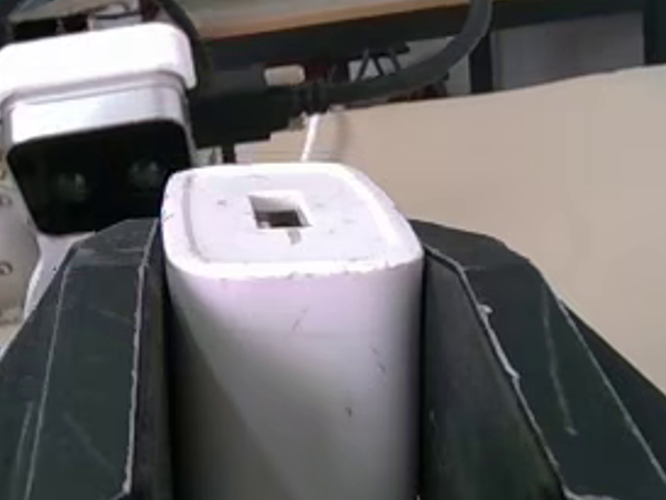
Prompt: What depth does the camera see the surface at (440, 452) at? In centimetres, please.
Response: 8.1

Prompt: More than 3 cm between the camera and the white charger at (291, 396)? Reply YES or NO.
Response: YES.

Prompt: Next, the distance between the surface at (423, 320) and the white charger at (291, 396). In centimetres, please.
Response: 1.4

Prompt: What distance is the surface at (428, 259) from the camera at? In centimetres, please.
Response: 8.4

